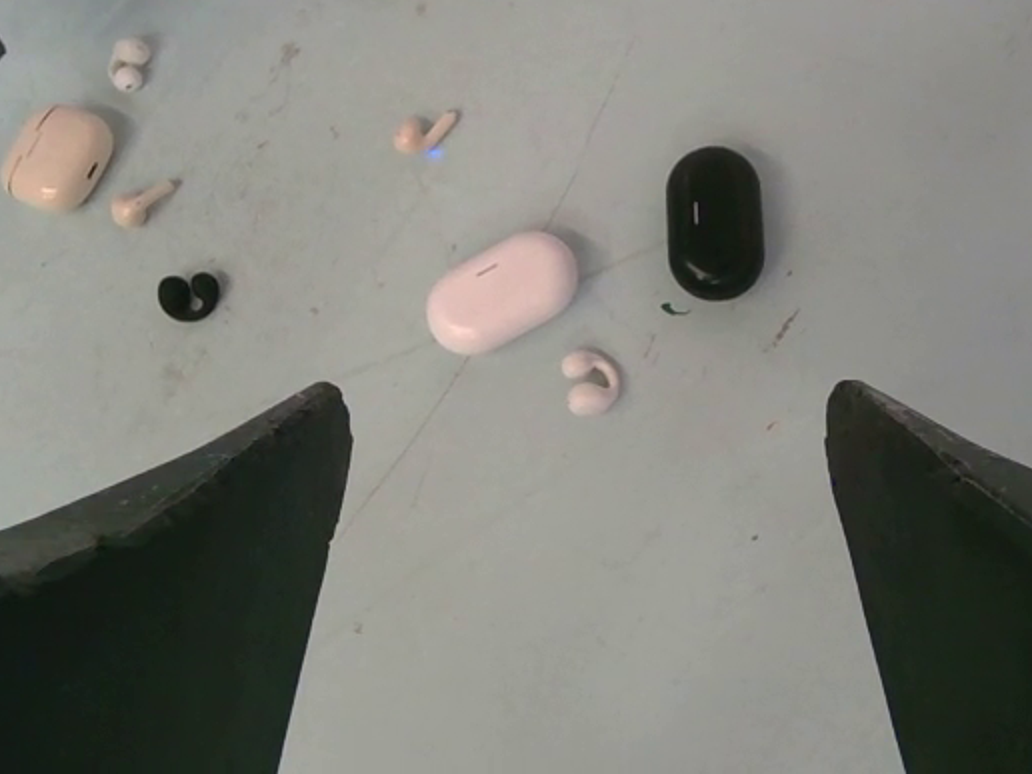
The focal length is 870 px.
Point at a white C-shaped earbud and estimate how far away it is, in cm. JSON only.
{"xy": [589, 395], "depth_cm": 35.0}
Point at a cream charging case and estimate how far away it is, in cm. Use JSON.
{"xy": [507, 289], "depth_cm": 35.5}
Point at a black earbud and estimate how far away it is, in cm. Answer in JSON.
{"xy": [189, 299], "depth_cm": 39.8}
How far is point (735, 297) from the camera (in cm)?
35.4
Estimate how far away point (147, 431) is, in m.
0.39
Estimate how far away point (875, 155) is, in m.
0.37
